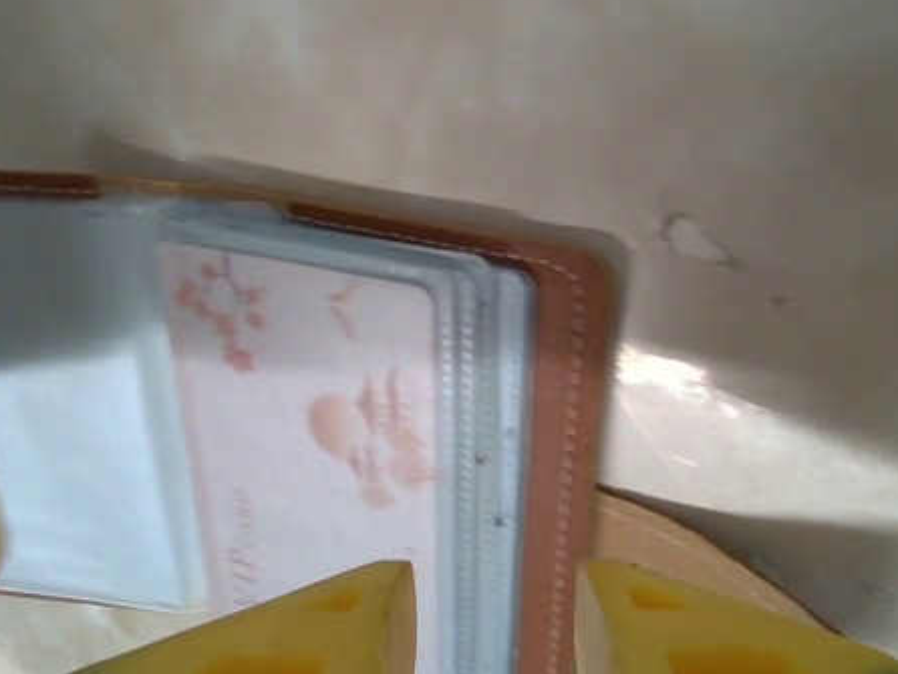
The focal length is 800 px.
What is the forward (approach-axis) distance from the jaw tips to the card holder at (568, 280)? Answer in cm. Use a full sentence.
Only counting the approach direction, the card holder at (568, 280) is forward of the fingertip plane by 3.7 cm.
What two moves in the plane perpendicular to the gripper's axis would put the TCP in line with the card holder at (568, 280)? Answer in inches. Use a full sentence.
To line the gripper up with the card holder at (568, 280) in its own frame, it should move 0.4 in to the right and 1.0 in up.
